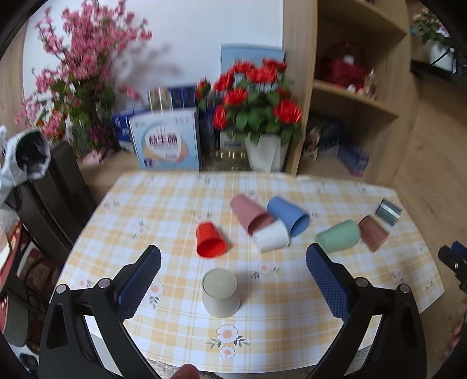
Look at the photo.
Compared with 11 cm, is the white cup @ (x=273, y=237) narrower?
yes
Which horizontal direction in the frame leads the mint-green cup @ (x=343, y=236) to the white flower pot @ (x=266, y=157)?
left
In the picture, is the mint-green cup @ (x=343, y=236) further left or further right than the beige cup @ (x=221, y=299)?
right
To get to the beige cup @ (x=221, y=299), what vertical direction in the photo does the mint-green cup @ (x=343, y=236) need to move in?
down
